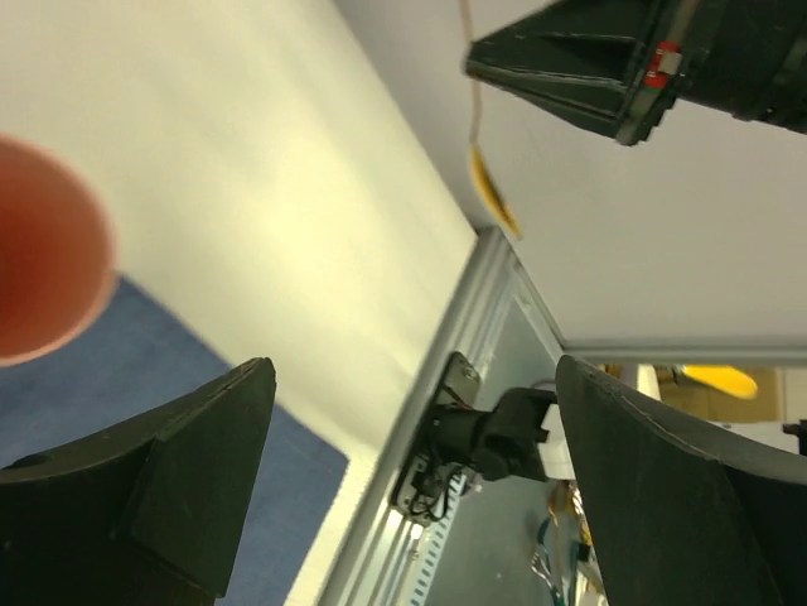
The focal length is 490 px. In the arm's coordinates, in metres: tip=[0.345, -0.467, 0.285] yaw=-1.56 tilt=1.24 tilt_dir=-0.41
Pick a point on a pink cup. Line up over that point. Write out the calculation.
Pink cup: pixel (57, 265)
Spot straight below the gripper: (111, 379)
Error right in the image ≈ -0.053 m
Error up in the image ≈ 0.052 m
Image right, in the arm's axes = (cos(yaw), sin(yaw)) = (cos(-1.56), sin(-1.56)) = (0.011, -1.000)
Image up, in the arm's axes = (-sin(yaw), cos(yaw)) = (1.000, 0.011)
Move = error right × image right + error up × image up = -0.053 × (0.011, -1.000) + 0.052 × (1.000, 0.011) = (0.051, 0.054) m
Goal = tip + move = (0.345, -0.467) + (0.051, 0.054) = (0.396, -0.413) m
Length of the move = √(0.051² + 0.054²) = 0.074 m
Already lined up (within 0.02 m)? 0.074 ≥ 0.02, so no
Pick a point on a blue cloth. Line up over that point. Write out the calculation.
Blue cloth: pixel (139, 359)
Spot straight below the gripper: (111, 379)
Error right in the image ≈ 0.016 m
Error up in the image ≈ 0.014 m
Image right, in the arm's axes = (cos(yaw), sin(yaw)) = (cos(-1.56), sin(-1.56)) = (0.011, -1.000)
Image up, in the arm's axes = (-sin(yaw), cos(yaw)) = (1.000, 0.011)
Move = error right × image right + error up × image up = 0.016 × (0.011, -1.000) + 0.014 × (1.000, 0.011) = (0.014, -0.016) m
Goal = tip + move = (0.345, -0.467) + (0.014, -0.016) = (0.359, -0.483) m
Length of the move = √(0.014² + (-0.016)²) = 0.021 m
Already lined up (within 0.02 m)? 0.021 ≥ 0.02, so no
